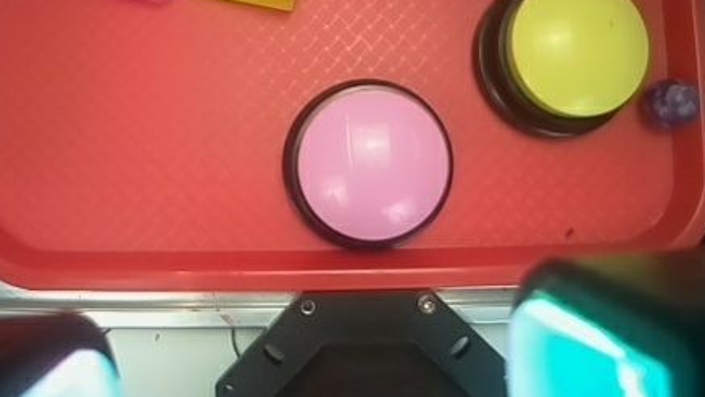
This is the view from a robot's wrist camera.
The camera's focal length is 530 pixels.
Query: For the log: distance between the red tray at pixel (125, 163) and the pink button at pixel (368, 163)? Tell me briefly.
Result: Straight line: 132 millimetres.
Query: Ignore everything else; how wide is the pink button? Tell me briefly.
Result: 80 millimetres wide.
Query: Compute the depth of the pink button in camera coordinates. Tell me briefly.
Result: About 250 millimetres from the camera.
Query: So how far away from us is the red tray in this picture? Tell me briefly.
Result: Around 284 millimetres.
